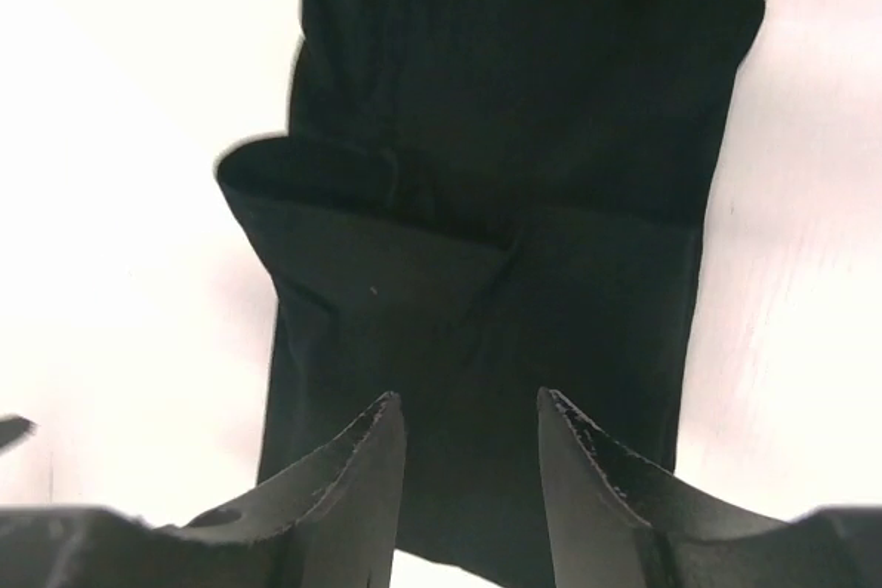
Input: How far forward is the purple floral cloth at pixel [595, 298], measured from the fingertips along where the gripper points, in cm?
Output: not in the image
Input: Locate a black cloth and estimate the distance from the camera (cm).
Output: [489, 268], 28.7 cm
